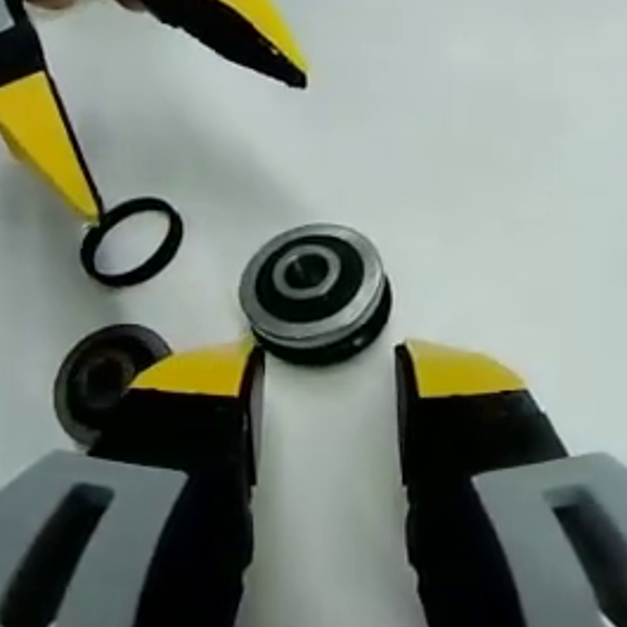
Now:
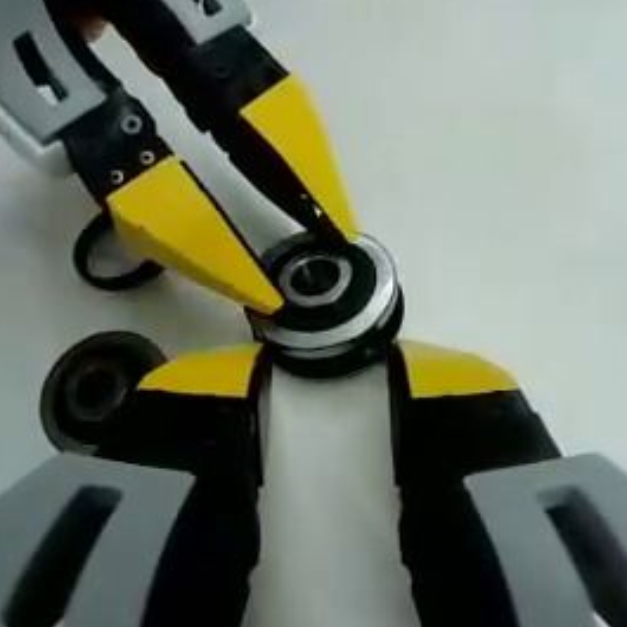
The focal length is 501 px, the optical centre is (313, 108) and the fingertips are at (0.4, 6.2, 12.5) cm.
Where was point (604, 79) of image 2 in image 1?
[591, 72]
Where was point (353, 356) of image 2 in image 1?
[342, 346]
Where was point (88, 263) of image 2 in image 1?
[95, 260]
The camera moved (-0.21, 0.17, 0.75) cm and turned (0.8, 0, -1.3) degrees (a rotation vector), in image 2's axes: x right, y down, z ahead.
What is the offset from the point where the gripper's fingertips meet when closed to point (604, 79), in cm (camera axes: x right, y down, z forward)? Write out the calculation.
Match in image 1: (591, 72)
Lens distortion: too large to triangulate
Estimated depth: about 20.2 cm
Right of the camera: about 13.4 cm
Down from the camera: about -1.4 cm
From the fingertips = (right, down, depth) - fingertips = (13.4, -1.4, 20.2) - (0.4, 6.2, 12.5) = (13.0, -7.6, 7.7) cm
Between the fingers? no
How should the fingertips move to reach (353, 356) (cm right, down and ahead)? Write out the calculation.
Match in image 1: (342, 346)
Lens distortion: too large to triangulate
Estimated depth: about 11.3 cm
Right of the camera: about 1.0 cm
Down from the camera: about 6.1 cm
From the fingertips = (right, down, depth) - fingertips = (1.0, 6.1, 11.3) - (0.4, 6.2, 12.5) = (0.6, -0.1, -1.2) cm
Between the fingers? yes
